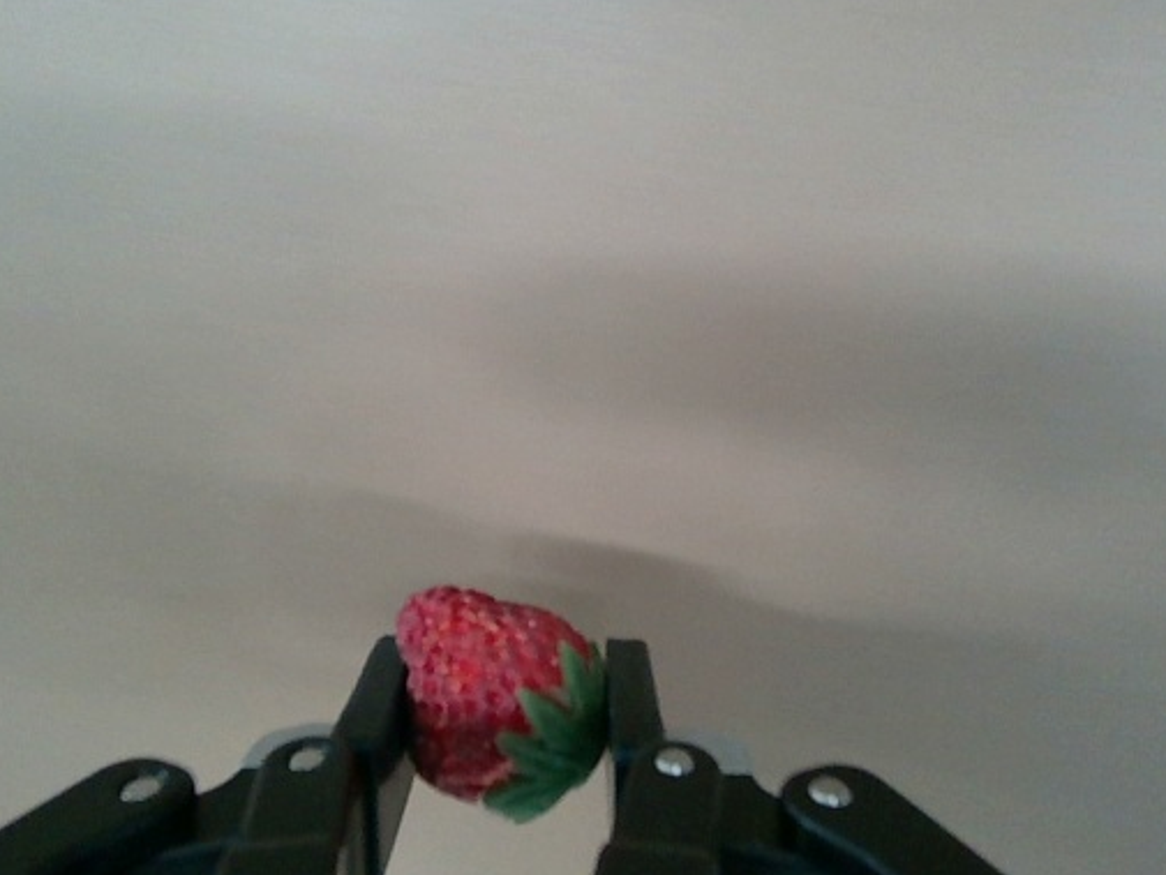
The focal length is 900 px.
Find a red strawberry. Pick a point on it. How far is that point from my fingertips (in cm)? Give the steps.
Where the fingertips would meet: at (517, 691), depth ≈ 16.4 cm
Red strawberry: at (506, 684), depth ≈ 13.0 cm
Ahead = object depth - fingertip depth = 13.0 - 16.4 = -3.4 cm
Right of the fingertips ≈ 0.1 cm
Down from the fingertips ≈ -1.3 cm
Straight-line distance = √(ahead² + right² + down²) = √((-3.4)² + 0.1² + (-1.3)²) = 3.6 cm
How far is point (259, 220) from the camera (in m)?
0.182
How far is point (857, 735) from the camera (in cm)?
19.3
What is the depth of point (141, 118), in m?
0.180
